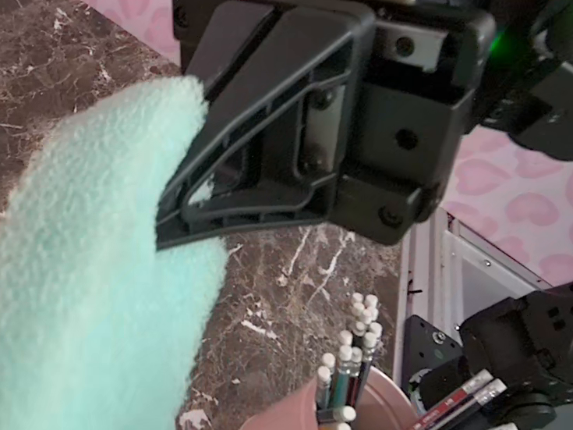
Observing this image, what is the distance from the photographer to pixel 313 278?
1.978 ft

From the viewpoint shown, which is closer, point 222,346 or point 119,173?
point 119,173

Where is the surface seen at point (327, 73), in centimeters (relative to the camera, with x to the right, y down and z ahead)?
(0.9, -3.6, 14.9)

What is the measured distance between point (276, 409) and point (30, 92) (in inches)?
15.08

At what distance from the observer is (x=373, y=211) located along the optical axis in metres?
0.178

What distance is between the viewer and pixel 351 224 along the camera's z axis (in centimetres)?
18.2

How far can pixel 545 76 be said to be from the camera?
0.231 metres

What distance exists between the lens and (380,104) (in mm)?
167

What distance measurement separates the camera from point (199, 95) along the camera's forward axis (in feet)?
0.417

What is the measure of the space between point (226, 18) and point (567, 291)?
1.327 feet

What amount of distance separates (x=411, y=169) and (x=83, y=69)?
50.9 centimetres

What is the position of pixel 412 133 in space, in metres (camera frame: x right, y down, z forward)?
(0.035, -0.023, 0.173)

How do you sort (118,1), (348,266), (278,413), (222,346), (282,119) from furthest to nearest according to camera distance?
1. (118,1)
2. (348,266)
3. (222,346)
4. (278,413)
5. (282,119)

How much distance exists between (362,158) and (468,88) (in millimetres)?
33

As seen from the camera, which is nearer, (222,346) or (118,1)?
(222,346)

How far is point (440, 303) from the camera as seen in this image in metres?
0.693

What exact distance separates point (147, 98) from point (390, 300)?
0.571 m

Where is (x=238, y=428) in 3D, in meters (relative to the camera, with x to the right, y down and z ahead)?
(-0.043, 0.168, 0.449)

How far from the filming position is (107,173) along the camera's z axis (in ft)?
0.315

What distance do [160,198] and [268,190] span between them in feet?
0.170

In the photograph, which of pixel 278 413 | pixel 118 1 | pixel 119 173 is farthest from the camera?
pixel 118 1

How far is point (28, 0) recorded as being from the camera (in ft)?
1.942
